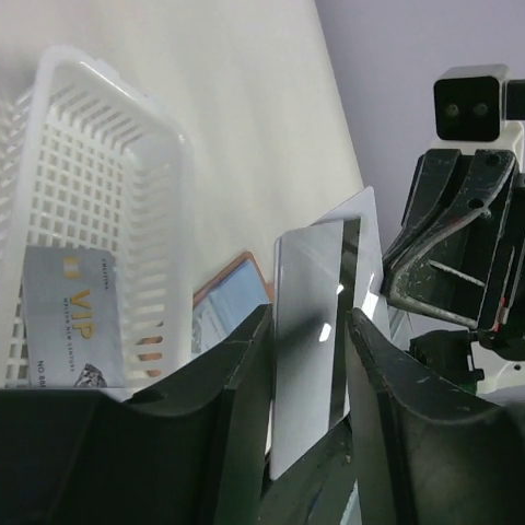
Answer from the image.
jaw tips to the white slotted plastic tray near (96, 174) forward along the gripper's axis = 0.127m
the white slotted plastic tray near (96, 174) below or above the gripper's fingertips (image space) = above
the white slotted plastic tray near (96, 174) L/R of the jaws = left
